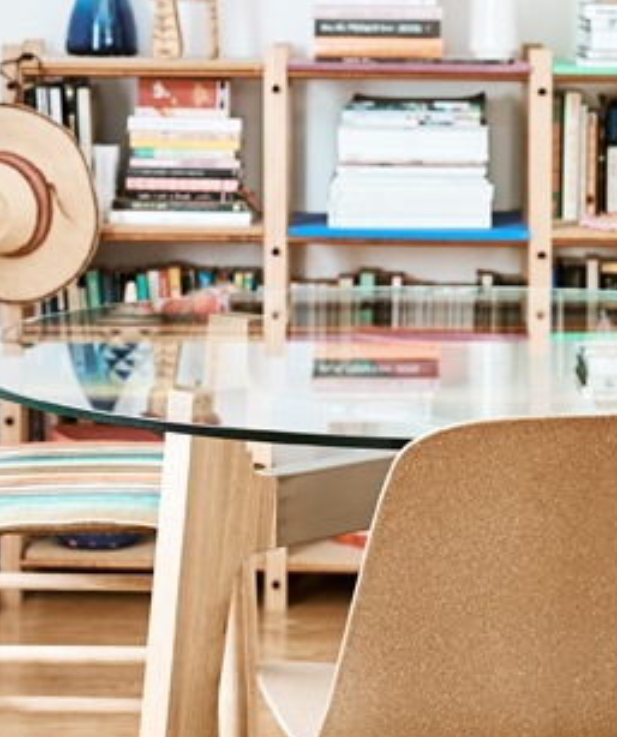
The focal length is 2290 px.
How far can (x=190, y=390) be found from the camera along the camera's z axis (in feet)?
8.26

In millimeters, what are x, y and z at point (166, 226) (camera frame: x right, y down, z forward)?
(-272, -272, 4378)

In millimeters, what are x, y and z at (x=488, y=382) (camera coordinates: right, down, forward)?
(207, 16, 2631)

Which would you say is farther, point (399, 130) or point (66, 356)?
point (399, 130)

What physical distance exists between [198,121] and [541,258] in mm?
712

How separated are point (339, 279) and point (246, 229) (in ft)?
1.04

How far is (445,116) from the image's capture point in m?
4.34

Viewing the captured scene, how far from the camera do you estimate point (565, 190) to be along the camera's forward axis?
4448 millimetres

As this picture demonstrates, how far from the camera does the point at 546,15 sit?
15.1ft

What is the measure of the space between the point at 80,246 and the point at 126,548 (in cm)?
63

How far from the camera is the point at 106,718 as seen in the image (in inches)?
147

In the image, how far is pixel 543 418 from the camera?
1.91 m

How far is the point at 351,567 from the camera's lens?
4339 mm

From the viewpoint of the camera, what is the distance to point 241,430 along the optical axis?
2.25 m

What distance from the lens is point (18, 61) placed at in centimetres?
433

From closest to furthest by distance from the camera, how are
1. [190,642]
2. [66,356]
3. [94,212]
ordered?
1. [190,642]
2. [66,356]
3. [94,212]

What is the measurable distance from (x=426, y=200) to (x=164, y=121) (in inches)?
20.9

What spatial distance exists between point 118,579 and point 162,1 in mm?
1262

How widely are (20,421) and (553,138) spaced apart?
117 cm

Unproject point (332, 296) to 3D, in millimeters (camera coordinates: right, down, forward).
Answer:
(35, -105, 3321)

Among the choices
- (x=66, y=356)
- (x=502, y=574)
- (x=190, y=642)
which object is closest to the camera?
(x=502, y=574)

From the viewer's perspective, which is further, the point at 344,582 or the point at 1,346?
the point at 344,582
